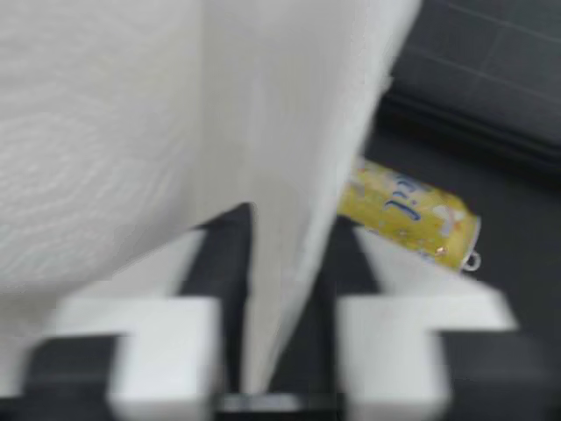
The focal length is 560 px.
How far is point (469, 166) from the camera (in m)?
0.486
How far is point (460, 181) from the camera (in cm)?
47.2
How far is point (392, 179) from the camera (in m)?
0.366
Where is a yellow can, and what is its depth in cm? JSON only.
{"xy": [406, 210], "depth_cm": 35.2}
